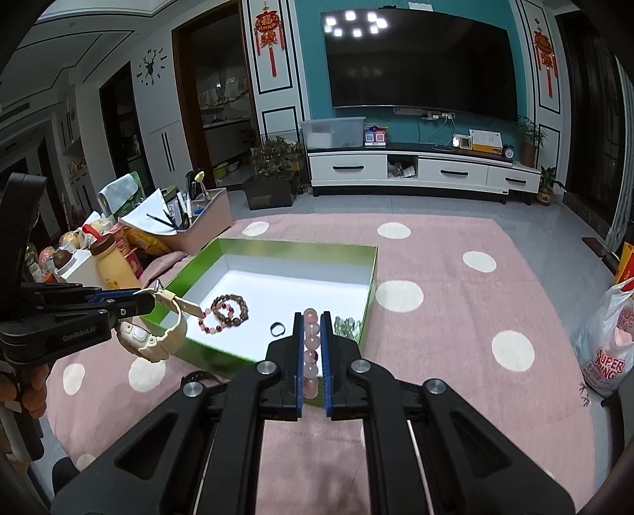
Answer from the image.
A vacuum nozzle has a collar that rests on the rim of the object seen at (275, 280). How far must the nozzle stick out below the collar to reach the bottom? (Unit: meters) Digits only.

0.069

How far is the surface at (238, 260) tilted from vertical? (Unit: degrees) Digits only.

1

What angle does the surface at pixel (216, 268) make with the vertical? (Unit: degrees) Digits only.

1

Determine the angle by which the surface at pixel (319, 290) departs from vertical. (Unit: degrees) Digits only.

88

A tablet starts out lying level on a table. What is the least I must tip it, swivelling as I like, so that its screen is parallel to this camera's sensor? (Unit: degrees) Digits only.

56

